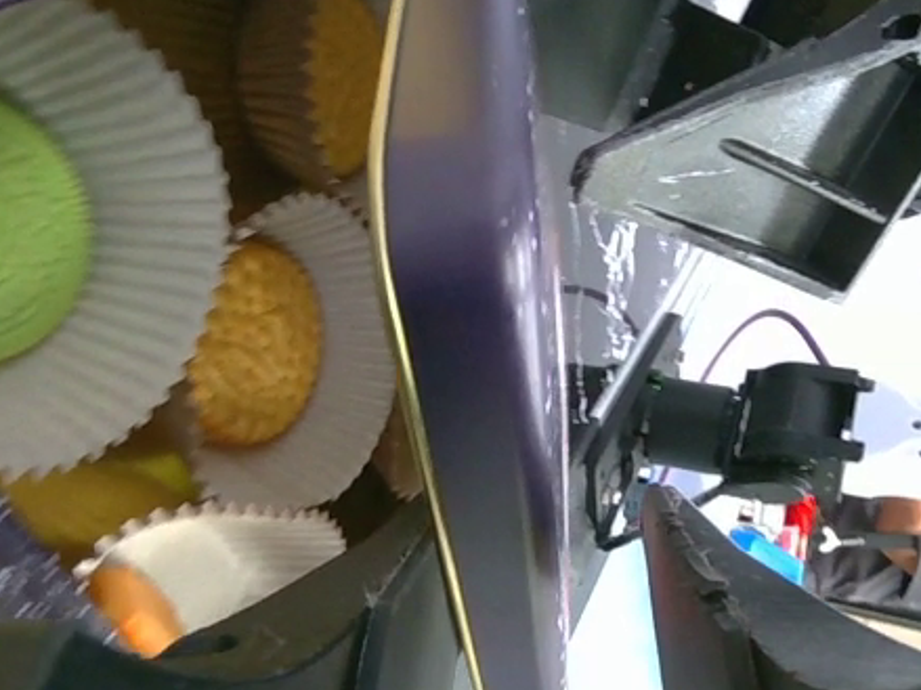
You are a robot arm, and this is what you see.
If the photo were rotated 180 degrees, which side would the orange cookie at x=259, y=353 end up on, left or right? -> right
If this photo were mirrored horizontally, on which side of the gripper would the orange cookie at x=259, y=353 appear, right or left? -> right
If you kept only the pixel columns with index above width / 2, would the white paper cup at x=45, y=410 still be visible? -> no
